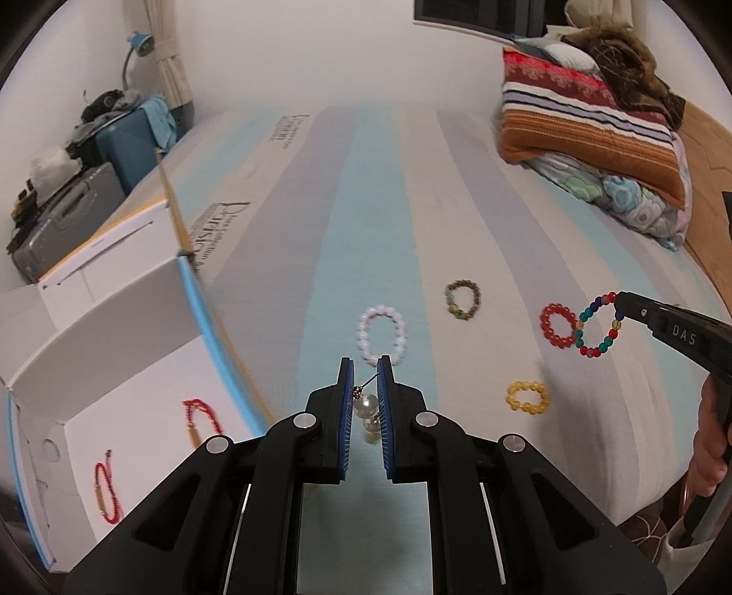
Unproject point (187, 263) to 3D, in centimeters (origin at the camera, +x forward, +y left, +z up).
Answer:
(22.8, 16.7, 3.6)

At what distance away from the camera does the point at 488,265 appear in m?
0.403

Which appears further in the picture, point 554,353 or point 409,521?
point 554,353

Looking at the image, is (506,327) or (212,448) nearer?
(212,448)

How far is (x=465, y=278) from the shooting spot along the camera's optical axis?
1.252ft

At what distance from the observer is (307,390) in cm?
27.5

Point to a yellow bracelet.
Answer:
(526, 397)

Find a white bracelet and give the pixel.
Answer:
(382,338)

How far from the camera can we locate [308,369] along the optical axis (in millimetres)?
290

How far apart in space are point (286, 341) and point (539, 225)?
0.541 meters

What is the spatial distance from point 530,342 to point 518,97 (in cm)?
76.4

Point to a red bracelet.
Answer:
[557, 326]

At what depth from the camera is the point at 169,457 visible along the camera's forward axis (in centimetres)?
21.2

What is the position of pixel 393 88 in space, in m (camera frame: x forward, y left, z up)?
(0.867, -0.116, 0.831)

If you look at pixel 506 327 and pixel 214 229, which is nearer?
pixel 506 327

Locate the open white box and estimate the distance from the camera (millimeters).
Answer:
[137, 347], 248 millimeters

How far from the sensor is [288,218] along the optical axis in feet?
1.574

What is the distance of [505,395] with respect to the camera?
10.62 inches

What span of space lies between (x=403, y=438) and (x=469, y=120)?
1153 millimetres

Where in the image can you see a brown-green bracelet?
[463, 300]

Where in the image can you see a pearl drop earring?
(368,412)

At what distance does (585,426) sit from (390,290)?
0.313 metres

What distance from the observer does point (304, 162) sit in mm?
648
